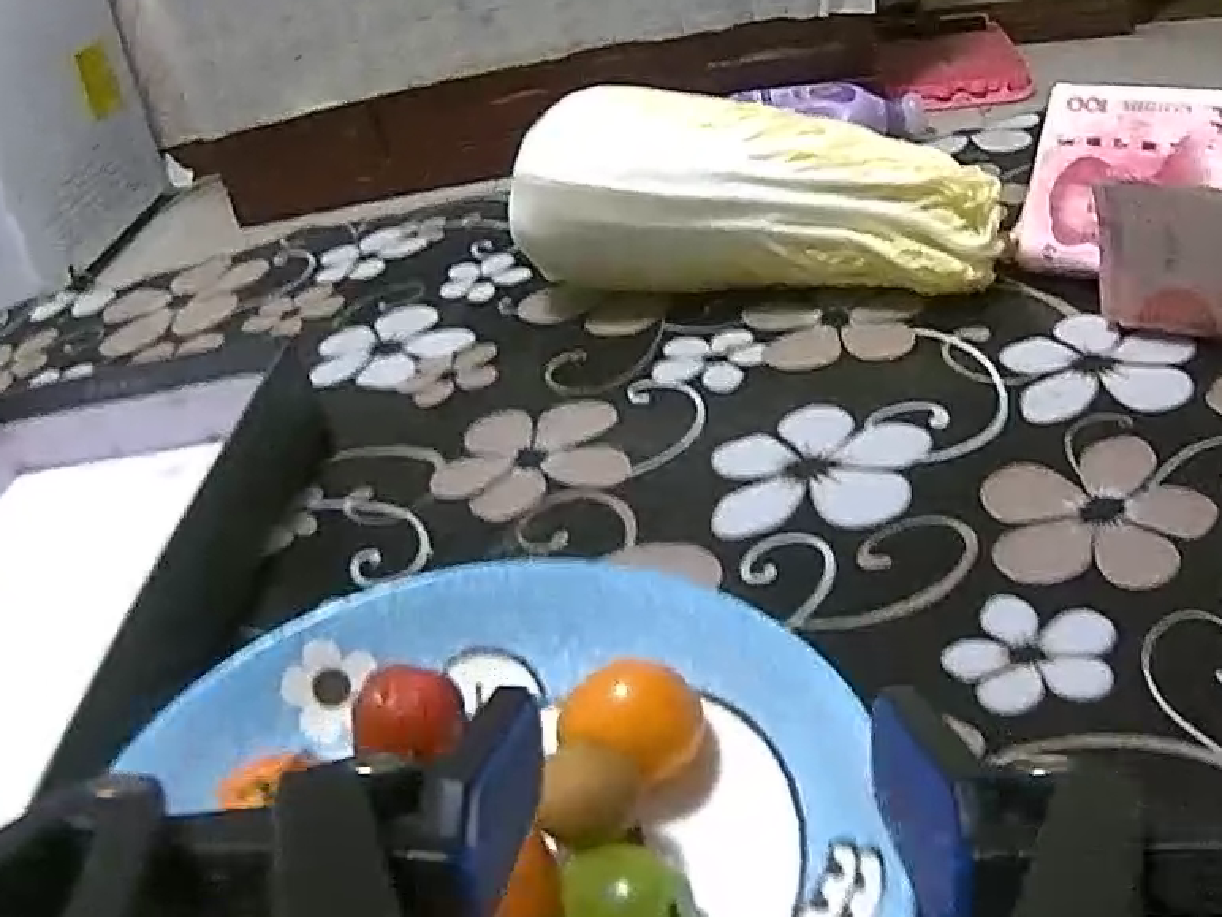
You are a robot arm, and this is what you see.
If the pale napa cabbage and the pink banknote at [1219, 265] were accidentally swapped, on which side of the pale napa cabbage would the pink banknote then be, right or left?
left

From the viewpoint of someone looking back toward the camera, is the pink banknote on their right or left?
left

